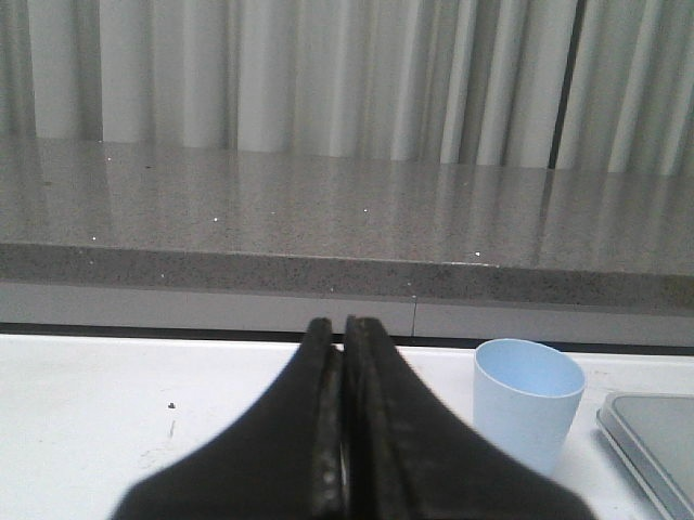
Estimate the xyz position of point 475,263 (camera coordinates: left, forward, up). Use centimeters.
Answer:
(-12.9, 53.6, -2.8)

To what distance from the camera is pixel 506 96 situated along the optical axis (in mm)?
1120

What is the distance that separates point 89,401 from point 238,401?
0.392 ft

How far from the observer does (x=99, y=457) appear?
1.240 feet

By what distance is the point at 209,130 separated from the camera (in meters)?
1.09

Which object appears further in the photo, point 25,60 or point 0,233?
point 25,60

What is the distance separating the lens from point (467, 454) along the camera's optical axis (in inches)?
2.70

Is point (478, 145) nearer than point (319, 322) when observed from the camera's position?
No

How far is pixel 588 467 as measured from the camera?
1.325 feet

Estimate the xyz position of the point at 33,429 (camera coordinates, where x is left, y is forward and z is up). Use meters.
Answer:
(0.236, 0.401, -0.145)

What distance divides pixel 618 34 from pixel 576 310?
78.2 cm

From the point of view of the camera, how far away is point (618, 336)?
0.58 metres

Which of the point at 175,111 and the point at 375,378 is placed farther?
the point at 175,111

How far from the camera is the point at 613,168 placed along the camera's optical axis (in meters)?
1.17

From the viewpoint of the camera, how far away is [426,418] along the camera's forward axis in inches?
3.06

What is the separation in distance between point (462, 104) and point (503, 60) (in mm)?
118

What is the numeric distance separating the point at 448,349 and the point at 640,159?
88.3cm
